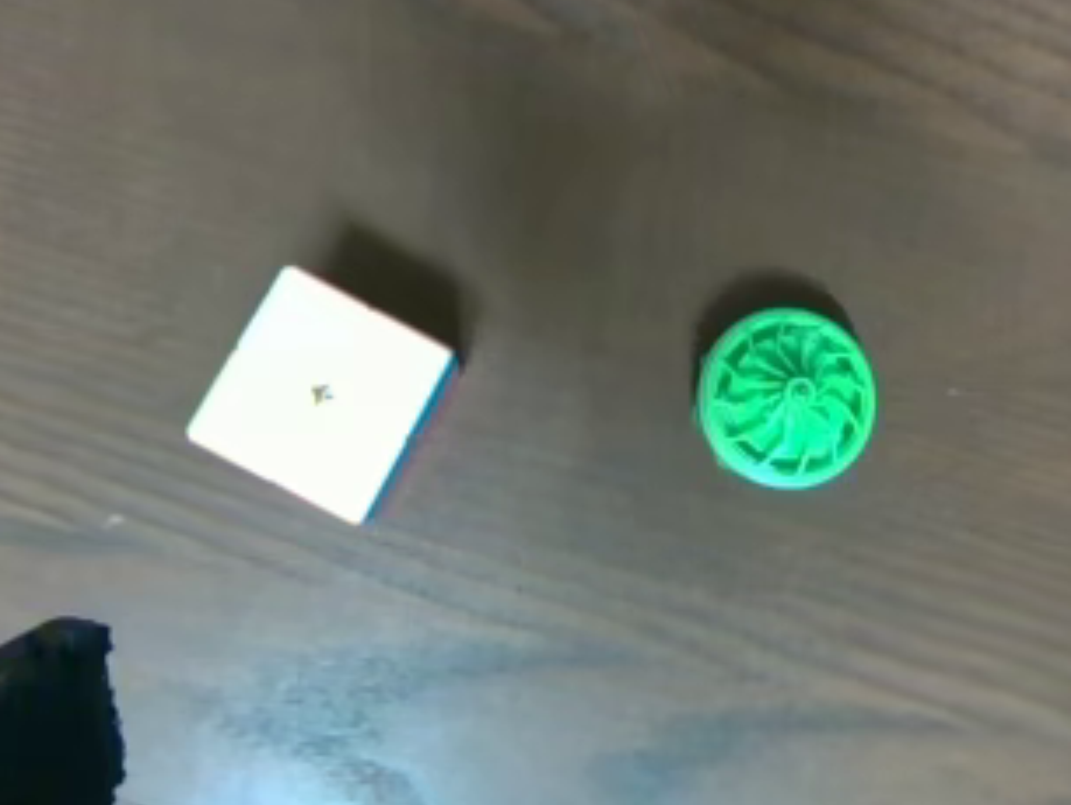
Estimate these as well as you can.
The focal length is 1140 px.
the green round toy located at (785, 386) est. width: 5 centimeters
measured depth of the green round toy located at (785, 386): 33 centimeters
